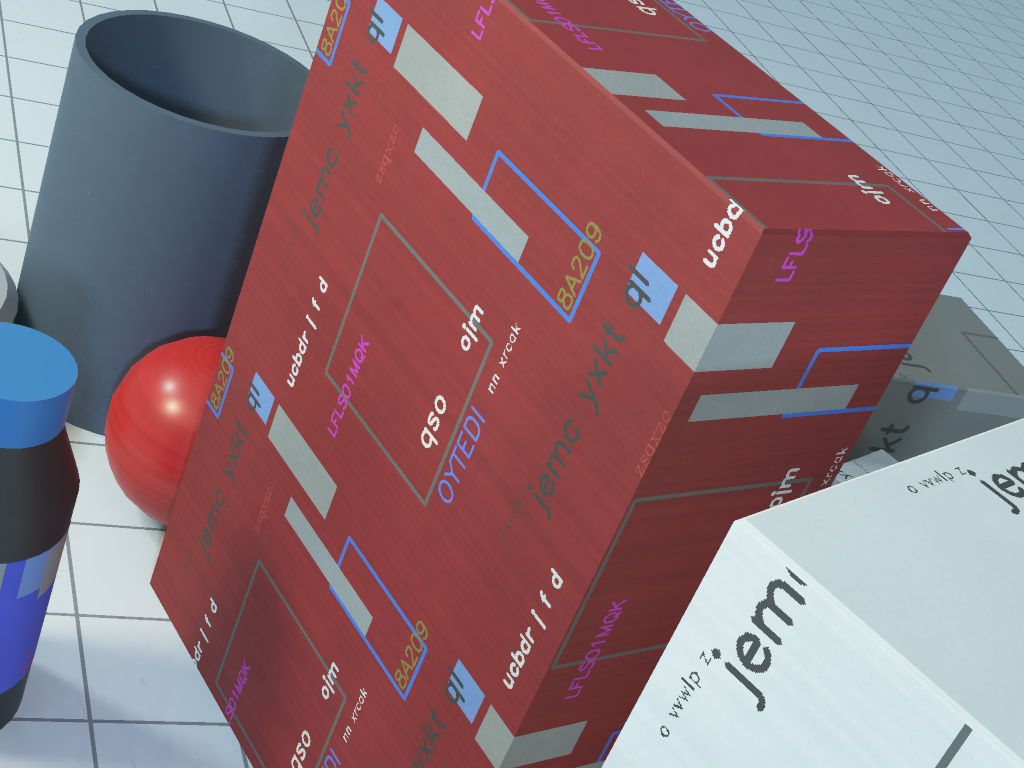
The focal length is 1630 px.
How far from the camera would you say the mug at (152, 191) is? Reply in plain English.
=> The mug at (152, 191) lies at roughly 0.471 m from the camera.
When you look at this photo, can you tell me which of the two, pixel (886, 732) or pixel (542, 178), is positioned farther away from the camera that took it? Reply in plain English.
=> Given pixel (886, 732) and pixel (542, 178), the farther one from the lens is pixel (542, 178).
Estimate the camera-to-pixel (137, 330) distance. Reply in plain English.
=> In this image, the depth of pixel (137, 330) is roughly 0.496 m.
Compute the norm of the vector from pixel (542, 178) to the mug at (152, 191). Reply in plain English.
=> The 3D distance between pixel (542, 178) and the mug at (152, 191) comes to 0.189 m.
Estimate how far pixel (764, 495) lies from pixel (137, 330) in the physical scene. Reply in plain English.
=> The distance separating pixel (137, 330) and pixel (764, 495) is roughly 0.239 m.
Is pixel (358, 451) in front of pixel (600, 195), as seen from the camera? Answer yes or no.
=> no
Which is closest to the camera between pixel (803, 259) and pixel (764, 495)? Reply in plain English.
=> Of pixel (803, 259) and pixel (764, 495), nearest the camera position is pixel (803, 259).
